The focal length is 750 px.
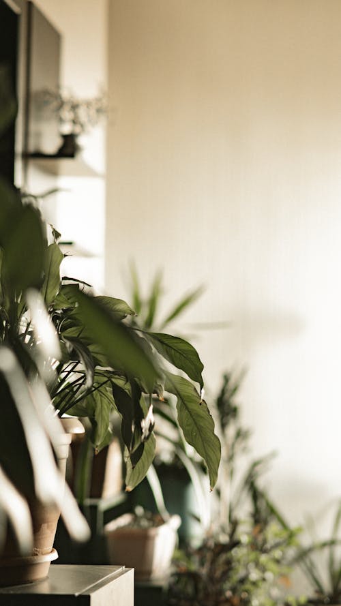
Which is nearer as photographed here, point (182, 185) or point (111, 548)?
point (111, 548)

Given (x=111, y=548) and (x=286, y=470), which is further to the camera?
(x=286, y=470)

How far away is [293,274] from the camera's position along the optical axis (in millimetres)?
4145

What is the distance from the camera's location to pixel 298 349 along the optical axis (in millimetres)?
4098

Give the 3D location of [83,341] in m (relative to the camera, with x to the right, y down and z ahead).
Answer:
(-0.12, 0.05, 1.08)

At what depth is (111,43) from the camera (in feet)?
14.3

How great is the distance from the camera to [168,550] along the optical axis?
9.93ft

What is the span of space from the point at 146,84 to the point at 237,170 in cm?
73

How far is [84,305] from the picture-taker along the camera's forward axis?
13.4 inches

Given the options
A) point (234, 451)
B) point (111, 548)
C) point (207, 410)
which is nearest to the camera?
point (207, 410)

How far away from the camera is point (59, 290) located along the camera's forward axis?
1070mm

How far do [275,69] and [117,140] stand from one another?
984 millimetres

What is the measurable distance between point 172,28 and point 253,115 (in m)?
0.70

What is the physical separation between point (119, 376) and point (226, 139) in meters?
3.31

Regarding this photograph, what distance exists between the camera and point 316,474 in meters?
4.02

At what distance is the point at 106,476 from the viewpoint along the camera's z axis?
295cm

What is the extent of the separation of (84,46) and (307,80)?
4.23 feet

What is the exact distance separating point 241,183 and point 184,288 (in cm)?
67

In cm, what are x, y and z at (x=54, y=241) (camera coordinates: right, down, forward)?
(-17, -9, 111)

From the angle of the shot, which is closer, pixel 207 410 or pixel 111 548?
pixel 207 410

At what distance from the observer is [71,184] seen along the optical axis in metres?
3.58

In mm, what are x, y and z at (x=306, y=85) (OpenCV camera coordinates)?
(767, -1226, 4227)

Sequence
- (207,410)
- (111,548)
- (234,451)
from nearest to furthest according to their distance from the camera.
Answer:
1. (207,410)
2. (111,548)
3. (234,451)
